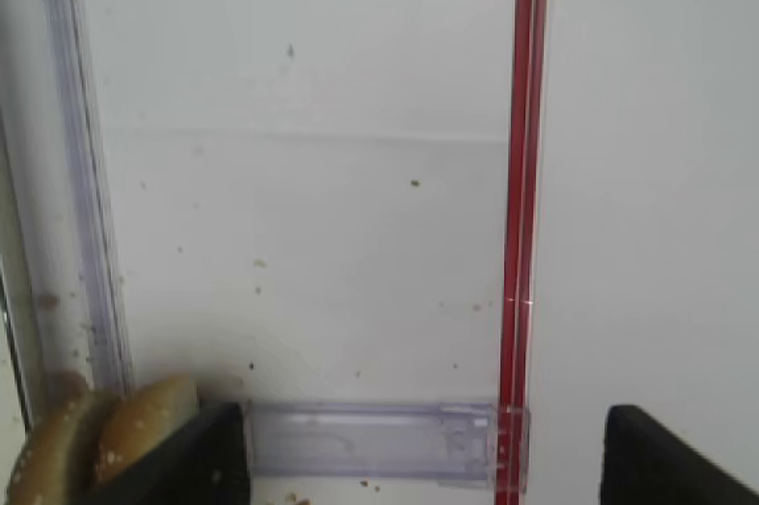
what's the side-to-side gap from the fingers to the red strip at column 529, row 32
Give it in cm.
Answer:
right by 3.8
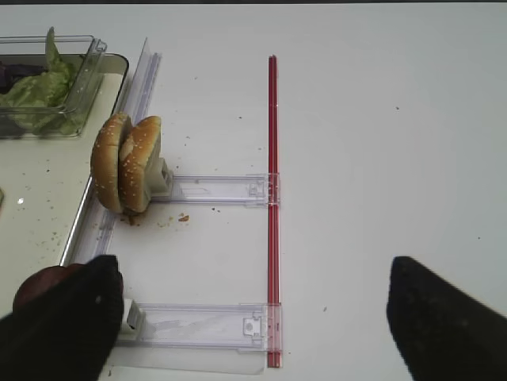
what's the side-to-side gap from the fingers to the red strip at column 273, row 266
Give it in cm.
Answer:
right by 1.8
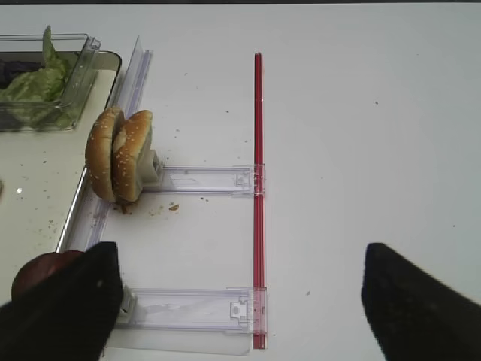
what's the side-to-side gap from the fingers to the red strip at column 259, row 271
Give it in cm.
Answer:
right by 1.7
